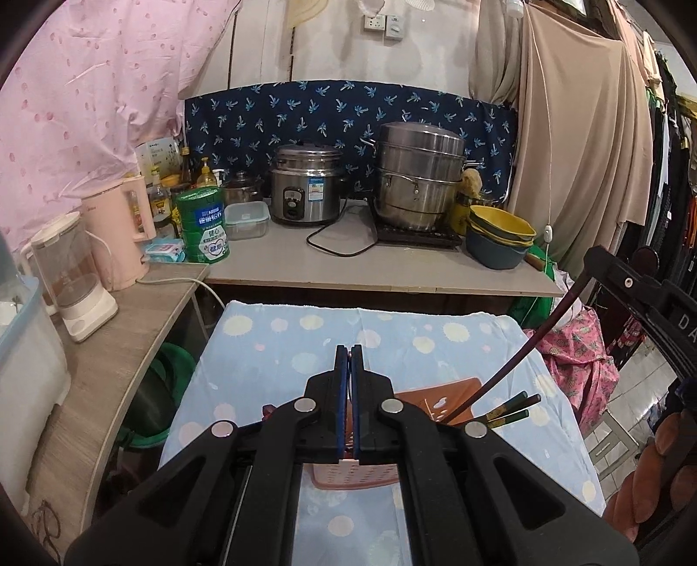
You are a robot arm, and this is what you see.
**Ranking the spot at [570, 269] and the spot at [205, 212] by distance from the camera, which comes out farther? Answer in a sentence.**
Seen from the camera, of the spot at [570, 269] and the spot at [205, 212] the further one is the spot at [570, 269].

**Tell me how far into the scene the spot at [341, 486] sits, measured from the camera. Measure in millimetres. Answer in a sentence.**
The spot at [341, 486] sits 258 mm from the camera.

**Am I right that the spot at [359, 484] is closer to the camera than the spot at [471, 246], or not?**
yes

